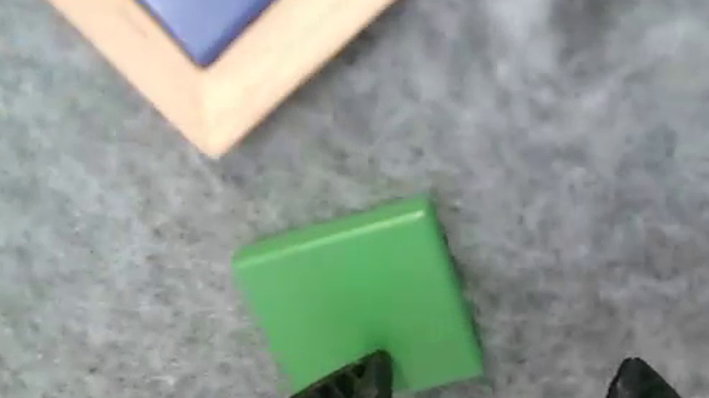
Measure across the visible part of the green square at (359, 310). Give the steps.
Real size ≈ 3.8 cm
Edges: (266, 338), (459, 281)
Size in pixels = sqrt((459 - 266)^2 + (338 - 281)^2) = 201 px
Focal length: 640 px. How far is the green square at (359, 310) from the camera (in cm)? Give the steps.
Distance from the camera = focal length * real size / size in pixels = 640 * 3.8 / 201 = 12.1 cm
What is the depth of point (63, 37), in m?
0.10
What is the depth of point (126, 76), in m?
0.10
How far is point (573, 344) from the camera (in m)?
0.12
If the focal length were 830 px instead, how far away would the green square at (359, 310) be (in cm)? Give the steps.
Distance from the camera = focal length * real size / size in pixels = 830 * 3.8 / 201 = 15.7 cm
